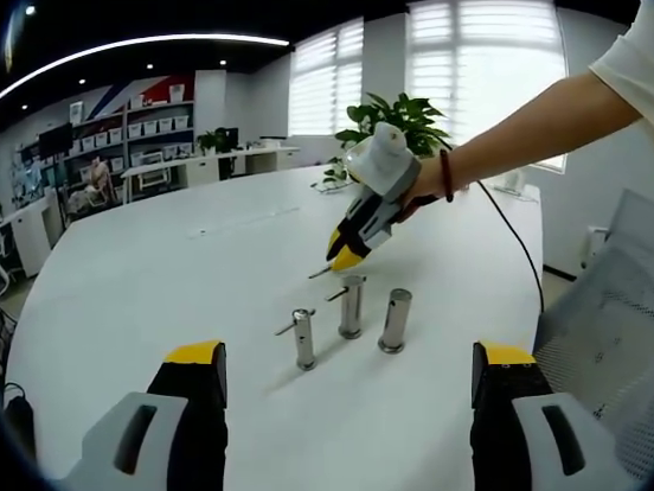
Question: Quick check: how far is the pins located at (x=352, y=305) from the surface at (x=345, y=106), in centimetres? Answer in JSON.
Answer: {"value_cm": 345.4}

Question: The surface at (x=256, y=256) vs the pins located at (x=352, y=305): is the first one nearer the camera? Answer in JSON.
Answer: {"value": false}

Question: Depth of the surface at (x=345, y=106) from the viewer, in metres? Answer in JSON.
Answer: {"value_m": 3.061}

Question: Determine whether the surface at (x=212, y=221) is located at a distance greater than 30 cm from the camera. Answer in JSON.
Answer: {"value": true}

